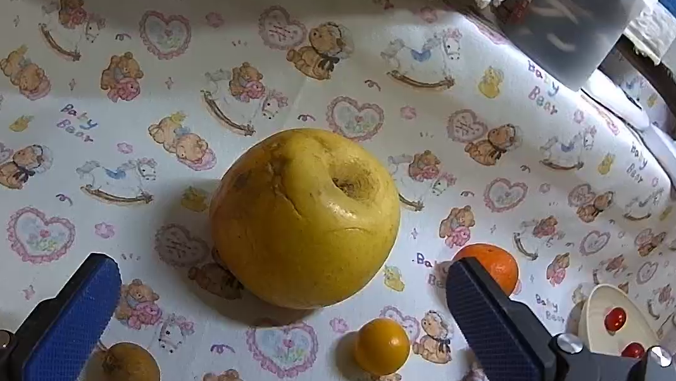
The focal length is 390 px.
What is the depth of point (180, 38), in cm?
23.2
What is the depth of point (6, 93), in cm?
23.1
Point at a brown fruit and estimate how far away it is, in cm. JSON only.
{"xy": [125, 375], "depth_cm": 11.7}
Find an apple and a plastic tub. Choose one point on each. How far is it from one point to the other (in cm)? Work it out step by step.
Apple: at (305, 217), depth ≈ 15.1 cm
Plastic tub: at (580, 14), depth ≈ 18.9 cm
Difference across the image ≈ 22.0 cm
Depth difference = 18.9 − 15.1 = 3.8 cm
Total distance = √(difference across the image² + depth difference²) = √(22.0² + 3.8²) = 22.3 cm
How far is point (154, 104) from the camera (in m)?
0.25
